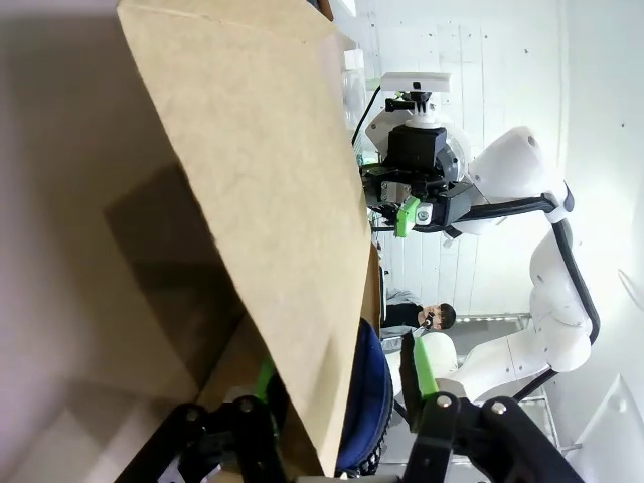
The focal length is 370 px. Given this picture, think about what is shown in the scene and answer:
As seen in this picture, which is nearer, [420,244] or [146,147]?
[146,147]

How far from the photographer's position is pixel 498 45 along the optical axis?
2.46 meters

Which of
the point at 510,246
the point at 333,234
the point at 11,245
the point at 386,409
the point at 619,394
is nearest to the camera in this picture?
the point at 11,245

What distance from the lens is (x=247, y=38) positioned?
0.11 metres

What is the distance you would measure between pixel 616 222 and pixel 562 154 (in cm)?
102.5

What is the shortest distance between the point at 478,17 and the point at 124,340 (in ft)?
10.63

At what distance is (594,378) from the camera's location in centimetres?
216.4

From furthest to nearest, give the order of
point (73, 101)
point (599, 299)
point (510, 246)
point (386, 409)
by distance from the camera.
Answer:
point (510, 246) > point (599, 299) > point (386, 409) > point (73, 101)

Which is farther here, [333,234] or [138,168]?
[333,234]

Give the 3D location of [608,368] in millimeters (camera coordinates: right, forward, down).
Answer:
(2102, 1988, 897)

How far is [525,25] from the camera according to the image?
230.2 centimetres

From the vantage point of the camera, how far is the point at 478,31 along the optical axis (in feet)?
8.01

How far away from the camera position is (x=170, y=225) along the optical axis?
0.584 ft

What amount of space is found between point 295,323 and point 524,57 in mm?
3306

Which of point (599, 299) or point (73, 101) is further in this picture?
point (599, 299)

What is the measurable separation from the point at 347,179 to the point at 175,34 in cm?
19.3

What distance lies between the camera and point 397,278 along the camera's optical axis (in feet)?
12.30

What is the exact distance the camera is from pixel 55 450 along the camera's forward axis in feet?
0.30

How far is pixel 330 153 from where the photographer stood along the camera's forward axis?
216mm

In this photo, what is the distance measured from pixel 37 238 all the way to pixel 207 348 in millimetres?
135

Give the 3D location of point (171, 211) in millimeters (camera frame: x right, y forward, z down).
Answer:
(-78, 178, -18)

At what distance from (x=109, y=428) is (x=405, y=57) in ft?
10.31

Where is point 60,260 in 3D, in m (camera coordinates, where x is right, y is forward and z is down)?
(-0.094, 0.107, 0.005)
